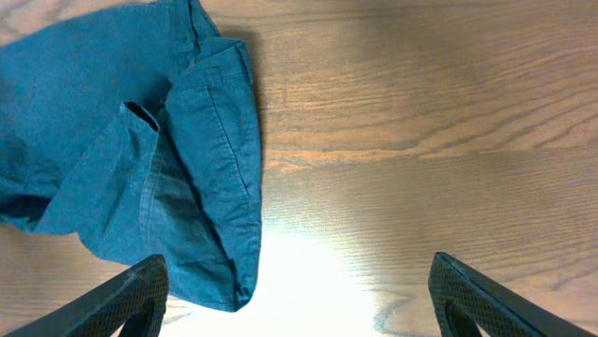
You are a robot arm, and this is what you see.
what is distance of the navy fabric at column 132, row 151 to the camera
Answer in a sentence. By my estimate, the navy fabric at column 132, row 151 is 13.9 inches from the camera.
Please say if the navy fabric at column 132, row 151 is on the left or right of the tool. Answer in a sentence. Compared with the jaws, the navy fabric at column 132, row 151 is off to the left.
